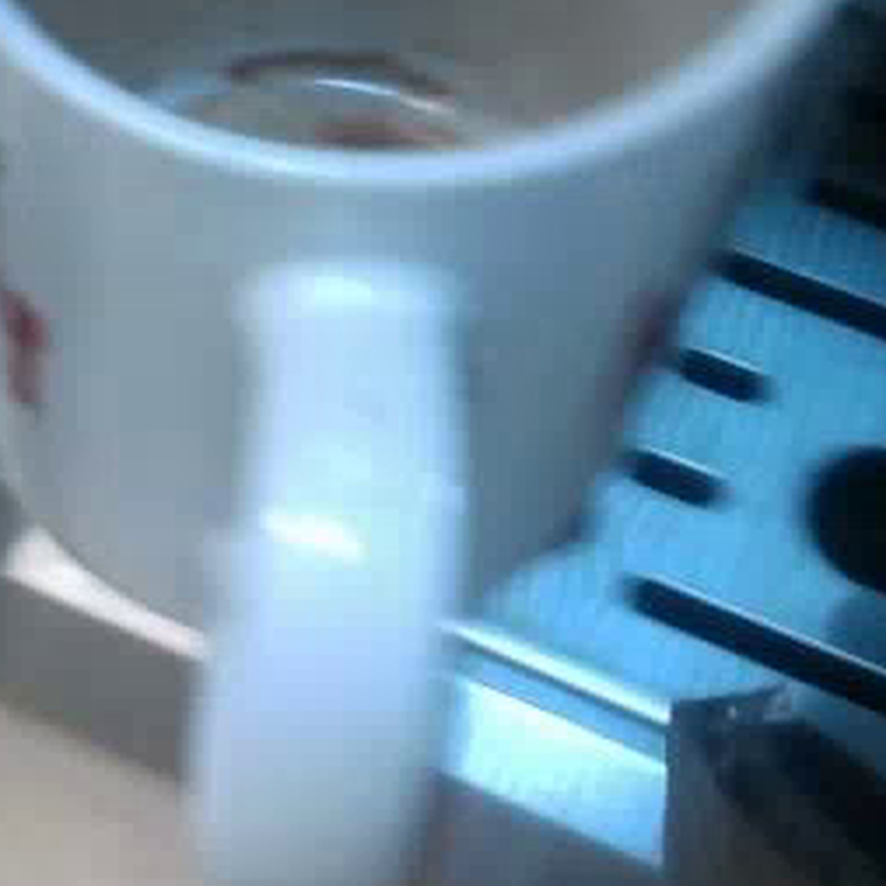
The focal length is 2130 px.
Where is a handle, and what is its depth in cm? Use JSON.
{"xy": [348, 541], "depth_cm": 16.3}
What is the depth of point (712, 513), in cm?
25.4
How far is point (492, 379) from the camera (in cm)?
19.2
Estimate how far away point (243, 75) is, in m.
0.252
